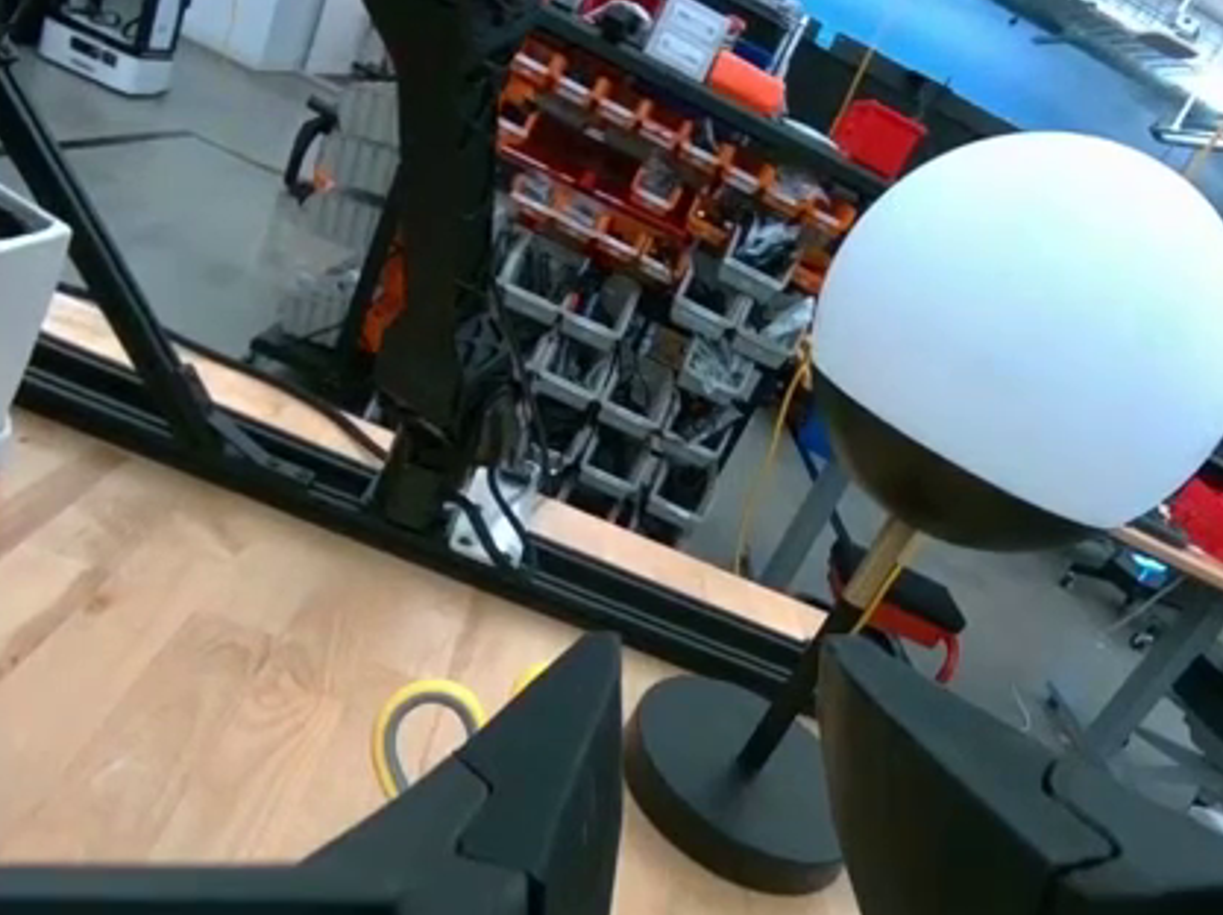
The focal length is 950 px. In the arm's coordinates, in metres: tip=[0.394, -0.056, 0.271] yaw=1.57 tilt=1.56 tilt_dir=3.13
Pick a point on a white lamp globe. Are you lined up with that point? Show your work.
White lamp globe: pixel (1033, 318)
Going straight down, the gripper lands: below the picture
Offset right in the picture: about 0.153 m
Offset up in the picture: about 0.305 m
Picture right, in the arm's axes = (cos(yaw), sin(yaw)) = (cos(1.57), sin(1.57)) = (0.001, 1.000)
Picture up, in the arm's axes = (-sin(yaw), cos(yaw)) = (-1.000, 0.001)
Move = offset right * picture right + offset up * picture up = 0.153 * (0.001, 1.000) + 0.305 * (-1.000, 0.001) = (-0.305, 0.153) m
Goal = tip + move = (0.394, -0.056) + (-0.305, 0.153) = (0.089, 0.097) m
Distance to move = sqrt((-0.305)^2 + 0.153^2) = 0.341 m
Lined up (within 0.02 m)? 0.341 >= 0.02, so no
